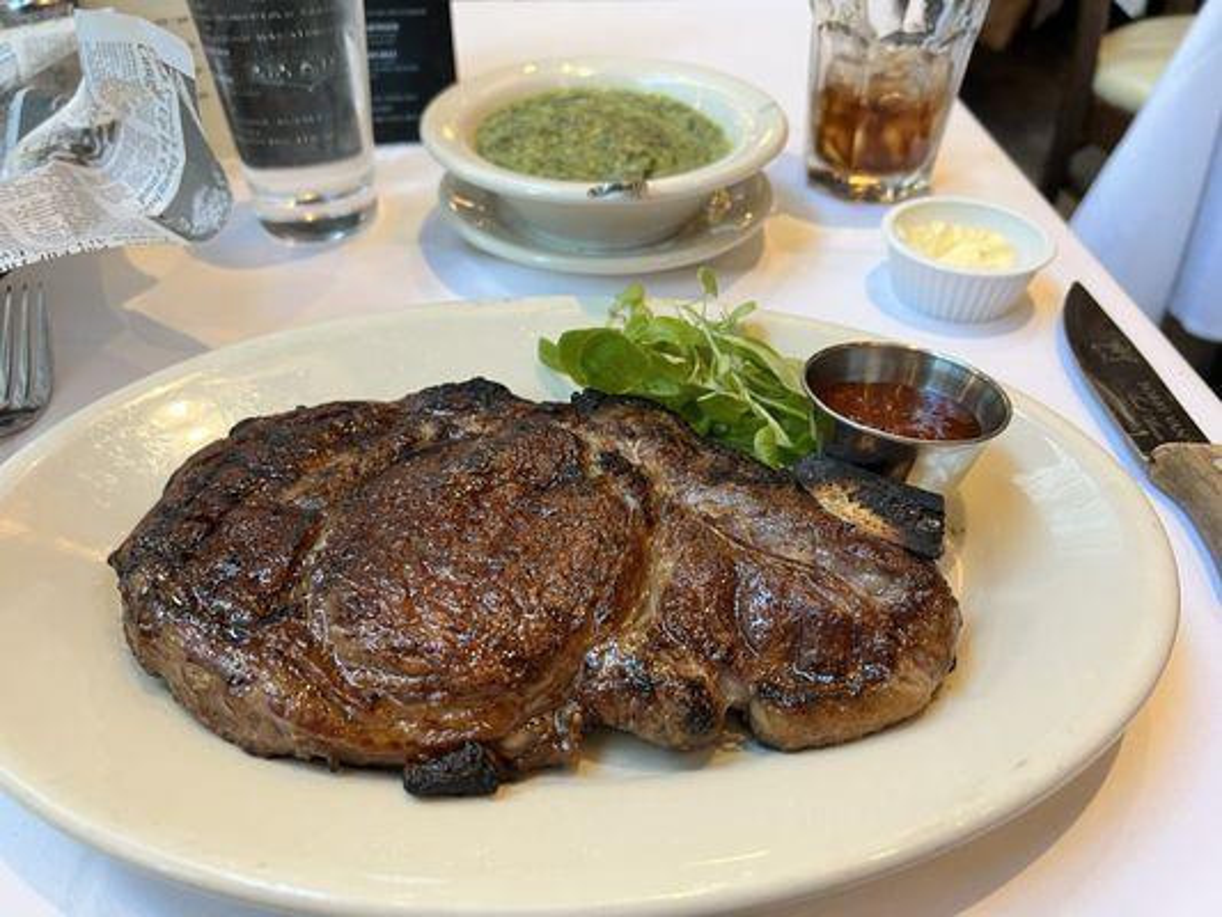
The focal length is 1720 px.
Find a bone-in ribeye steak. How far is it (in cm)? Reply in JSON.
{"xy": [517, 588], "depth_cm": 49.5}
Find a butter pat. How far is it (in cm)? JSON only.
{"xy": [959, 244], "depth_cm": 69.3}
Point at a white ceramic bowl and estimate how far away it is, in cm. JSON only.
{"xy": [576, 200], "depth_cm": 65.5}
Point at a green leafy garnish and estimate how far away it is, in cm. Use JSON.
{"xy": [693, 370], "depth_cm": 59.6}
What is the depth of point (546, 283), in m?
0.699
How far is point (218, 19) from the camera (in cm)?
65.4
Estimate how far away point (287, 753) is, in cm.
48.1
